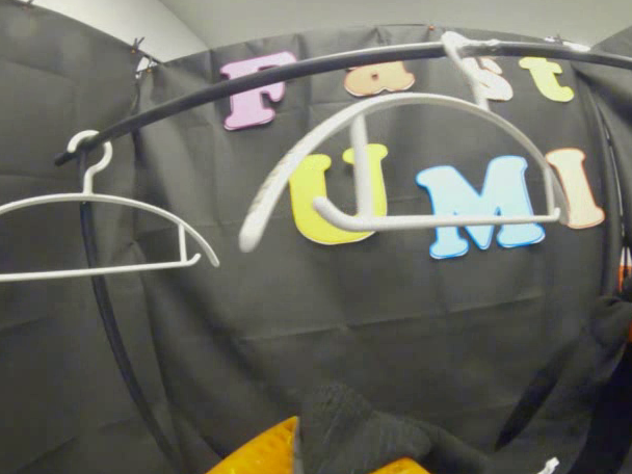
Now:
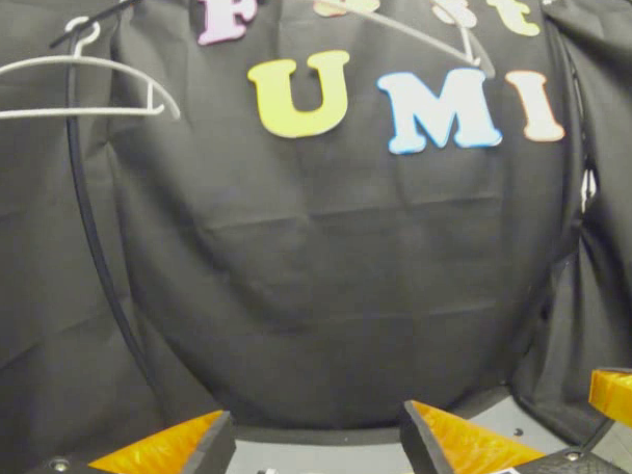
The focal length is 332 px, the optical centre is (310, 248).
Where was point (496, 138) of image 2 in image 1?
[539, 235]
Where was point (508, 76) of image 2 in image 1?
[548, 157]
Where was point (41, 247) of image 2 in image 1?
[68, 352]
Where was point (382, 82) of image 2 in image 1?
[421, 178]
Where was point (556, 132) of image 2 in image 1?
[596, 216]
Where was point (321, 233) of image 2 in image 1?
[362, 343]
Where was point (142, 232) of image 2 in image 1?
[174, 335]
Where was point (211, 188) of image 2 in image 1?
[246, 297]
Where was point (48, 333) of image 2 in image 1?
[80, 435]
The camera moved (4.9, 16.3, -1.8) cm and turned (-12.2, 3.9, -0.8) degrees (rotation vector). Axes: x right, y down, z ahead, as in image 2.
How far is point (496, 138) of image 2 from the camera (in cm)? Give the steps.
Match in image 1: (539, 235)
Lens distortion: too large to triangulate
Estimated depth: about 86.9 cm
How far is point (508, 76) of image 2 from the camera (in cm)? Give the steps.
Match in image 1: (548, 157)
Lens distortion: too large to triangulate
Estimated depth: about 80.4 cm
